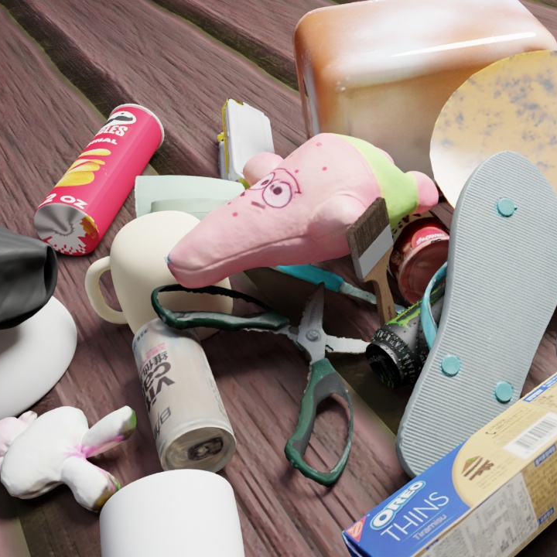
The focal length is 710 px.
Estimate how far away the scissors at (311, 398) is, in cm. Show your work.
Edge pixels: (156, 287), (334, 484)
Physical size across the view: about 20.7 cm
Size in the image = sqrt((334 - 156)^2 + (484 - 287)^2) = 266 px
Depth = focal length * physical size / size in the image = 710 * 20.7 / 266 = 55.3 cm
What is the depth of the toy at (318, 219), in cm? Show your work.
Edge pixels: (168, 267), (432, 179)
Physical size across the view: about 23.3 cm
Size in the image = sqrt((432 - 168)^2 + (267 - 179)^2) = 278 px
Depth = focal length * physical size / size in the image = 710 * 23.3 / 278 = 59.5 cm
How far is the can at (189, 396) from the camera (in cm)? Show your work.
Edge pixels: (158, 318), (194, 469)
Physical size across the view: about 11.9 cm
Size in the image = sqrt((194 - 158)^2 + (469 - 318)^2) = 155 px
Depth = focal length * physical size / size in the image = 710 * 11.9 / 155 = 54.5 cm
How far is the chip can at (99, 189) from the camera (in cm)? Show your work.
Edge pixels: (155, 114), (52, 247)
Physical size across the view: about 19.2 cm
Size in the image = sqrt((155 - 52)^2 + (247 - 114)^2) = 168 px
Depth = focal length * physical size / size in the image = 710 * 19.2 / 168 = 81.1 cm
